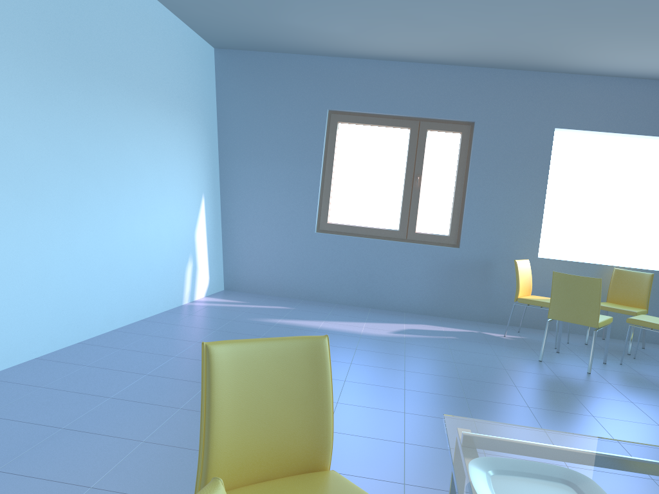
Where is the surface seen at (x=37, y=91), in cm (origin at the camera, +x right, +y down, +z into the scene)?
(-155, -83, 304)

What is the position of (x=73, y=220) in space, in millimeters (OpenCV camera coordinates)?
(-1528, -156, 3410)

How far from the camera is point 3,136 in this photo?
2792mm

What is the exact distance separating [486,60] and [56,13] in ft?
12.1

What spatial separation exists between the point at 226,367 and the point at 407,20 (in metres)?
3.81

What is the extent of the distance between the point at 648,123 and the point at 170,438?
16.9 ft

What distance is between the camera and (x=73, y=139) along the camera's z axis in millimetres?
3360

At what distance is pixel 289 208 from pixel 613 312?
3.36 metres

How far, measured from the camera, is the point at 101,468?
207 centimetres

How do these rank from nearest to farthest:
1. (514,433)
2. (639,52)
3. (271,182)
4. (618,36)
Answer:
(514,433) < (618,36) < (639,52) < (271,182)

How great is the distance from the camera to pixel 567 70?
5.37m

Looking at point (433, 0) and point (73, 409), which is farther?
point (433, 0)

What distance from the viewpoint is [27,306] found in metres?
3.10

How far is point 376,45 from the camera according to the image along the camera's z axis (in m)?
5.21

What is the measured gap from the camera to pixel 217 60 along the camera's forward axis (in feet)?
19.4

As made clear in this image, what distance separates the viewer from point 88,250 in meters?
3.59

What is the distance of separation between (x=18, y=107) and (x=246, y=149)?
315 cm

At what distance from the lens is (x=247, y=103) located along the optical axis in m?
5.90

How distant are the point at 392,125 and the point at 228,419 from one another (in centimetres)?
485

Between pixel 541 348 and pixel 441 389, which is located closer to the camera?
pixel 441 389

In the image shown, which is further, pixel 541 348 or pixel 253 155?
pixel 253 155

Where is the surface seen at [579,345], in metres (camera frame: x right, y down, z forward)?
(2.24, 0.88, 5.12)

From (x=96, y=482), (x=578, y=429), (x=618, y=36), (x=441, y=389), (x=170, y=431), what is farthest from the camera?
(x=618, y=36)
